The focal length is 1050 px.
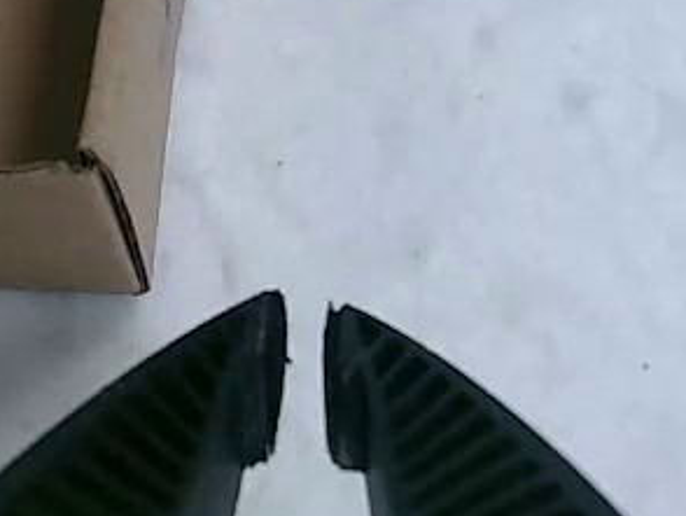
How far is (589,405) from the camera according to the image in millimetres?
194

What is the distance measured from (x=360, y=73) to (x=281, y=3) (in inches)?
0.95

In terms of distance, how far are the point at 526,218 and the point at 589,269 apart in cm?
1.6

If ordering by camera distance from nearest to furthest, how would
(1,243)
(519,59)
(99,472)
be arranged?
(99,472), (1,243), (519,59)

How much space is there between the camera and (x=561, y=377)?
0.196 metres

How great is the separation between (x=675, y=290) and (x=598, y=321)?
0.68 inches

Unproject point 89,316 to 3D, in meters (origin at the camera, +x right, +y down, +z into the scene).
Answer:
(-0.046, 0.011, 0.194)

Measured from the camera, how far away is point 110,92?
0.151m

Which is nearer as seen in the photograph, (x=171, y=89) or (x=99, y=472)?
(x=99, y=472)

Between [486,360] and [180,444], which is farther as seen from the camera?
[486,360]

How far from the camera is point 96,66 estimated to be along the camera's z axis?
153 millimetres

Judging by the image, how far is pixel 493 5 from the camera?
0.228 metres

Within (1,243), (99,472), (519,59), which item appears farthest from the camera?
(519,59)

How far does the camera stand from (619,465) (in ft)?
0.625

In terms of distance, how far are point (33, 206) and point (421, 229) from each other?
79 mm

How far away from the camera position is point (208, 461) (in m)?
0.108

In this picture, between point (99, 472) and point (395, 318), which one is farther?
point (395, 318)

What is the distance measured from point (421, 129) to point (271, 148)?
0.102 feet

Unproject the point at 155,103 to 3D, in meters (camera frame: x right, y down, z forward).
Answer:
(-0.033, -0.027, 0.183)

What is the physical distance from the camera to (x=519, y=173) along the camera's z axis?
0.212 metres

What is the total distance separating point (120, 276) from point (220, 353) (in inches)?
2.64

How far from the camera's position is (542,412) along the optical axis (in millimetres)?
194

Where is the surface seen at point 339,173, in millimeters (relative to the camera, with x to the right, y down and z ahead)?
(-1, -17, 209)
